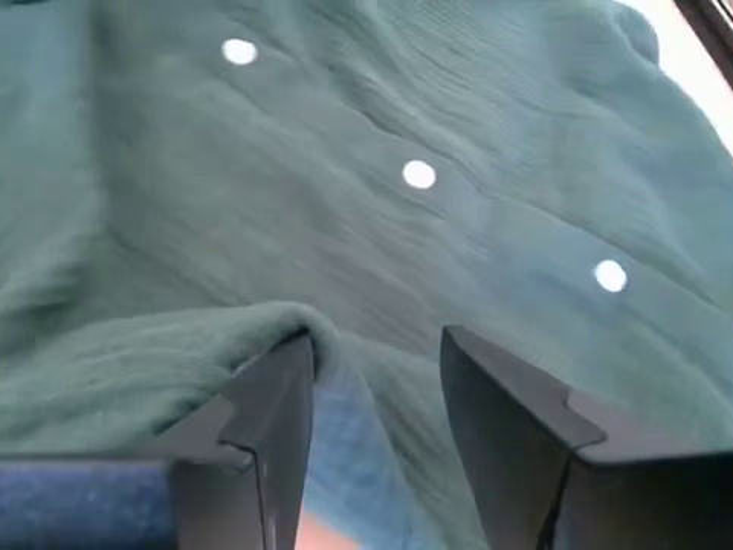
what depth is pixel (497, 498) at
In centimeters, please. No need to be exact. Answer in JSON. -> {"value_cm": 8}
Which is nearest the camera out of pixel (101, 495) and pixel (637, 431)? Answer in JSON. -> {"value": "pixel (101, 495)"}
distance camera pixel (38, 527)
In centimeters, please. No need to be exact. Answer in JSON. -> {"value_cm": 3}
I wonder if pixel (516, 414) is further away from the camera than pixel (704, 43). Answer in JSON. -> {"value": false}
Give the depth of pixel (602, 485) relative to the camera. In centimeters, please. No need to be exact. Answer in JSON. -> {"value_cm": 6}
Let me check the distance from pixel (602, 485) to pixel (704, 43). In centimeters, please. No need to be exact. Answer in JSON. -> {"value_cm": 49}
